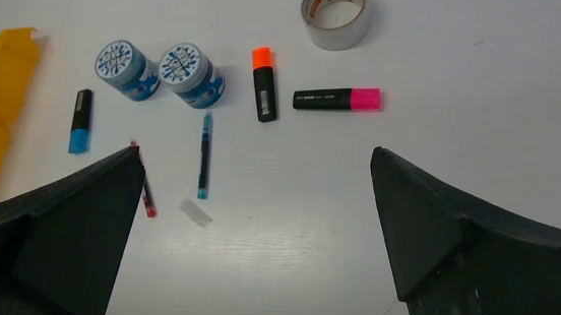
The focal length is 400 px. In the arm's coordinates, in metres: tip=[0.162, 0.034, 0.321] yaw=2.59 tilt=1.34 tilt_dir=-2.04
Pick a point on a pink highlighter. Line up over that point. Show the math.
Pink highlighter: pixel (335, 99)
Going straight down, the gripper lands at: (366, 250)
Gap right in the picture ≈ -0.018 m
Gap up in the picture ≈ 0.171 m
Picture right, in the arm's axes = (cos(yaw), sin(yaw)) = (cos(2.59), sin(2.59)) = (-0.852, 0.524)
Picture up, in the arm's axes = (-sin(yaw), cos(yaw)) = (-0.524, -0.852)
Move = gap right × picture right + gap up × picture up = -0.018 × (-0.852, 0.524) + 0.171 × (-0.524, -0.852) = (-0.074, -0.155) m
New position = tip + move = (0.162, 0.034) + (-0.074, -0.155) = (0.088, -0.121) m
Distance to move = √((-0.074)² + (-0.155)²) = 0.172 m
Already lined up (within 0.02 m)? 0.172 ≥ 0.02, so no
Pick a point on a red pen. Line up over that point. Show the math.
Red pen: pixel (152, 210)
Going straight down, the gripper lands at: (366, 250)
Gap right in the picture ≈ -0.261 m
Gap up in the picture ≈ 0.054 m
Picture right, in the arm's axes = (cos(yaw), sin(yaw)) = (cos(2.59), sin(2.59)) = (-0.852, 0.524)
Picture up, in the arm's axes = (-sin(yaw), cos(yaw)) = (-0.524, -0.852)
Move = gap right × picture right + gap up × picture up = -0.261 × (-0.852, 0.524) + 0.054 × (-0.524, -0.852) = (0.194, -0.183) m
New position = tip + move = (0.162, 0.034) + (0.194, -0.183) = (0.356, -0.149) m
Distance to move = √(0.194² + (-0.183)²) = 0.267 m
Already lined up (within 0.02 m)? 0.267 ≥ 0.02, so no
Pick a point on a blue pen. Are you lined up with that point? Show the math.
Blue pen: pixel (202, 194)
Going straight down, the gripper lands at: (366, 250)
Gap right in the picture ≈ -0.193 m
Gap up in the picture ≈ 0.071 m
Picture right, in the arm's axes = (cos(yaw), sin(yaw)) = (cos(2.59), sin(2.59)) = (-0.852, 0.524)
Picture up, in the arm's axes = (-sin(yaw), cos(yaw)) = (-0.524, -0.852)
Move = gap right × picture right + gap up × picture up = -0.193 × (-0.852, 0.524) + 0.071 × (-0.524, -0.852) = (0.127, -0.162) m
New position = tip + move = (0.162, 0.034) + (0.127, -0.162) = (0.289, -0.128) m
Distance to move = √(0.127² + (-0.162)²) = 0.206 m
Lined up (within 0.02 m)? 0.206 ≥ 0.02, so no
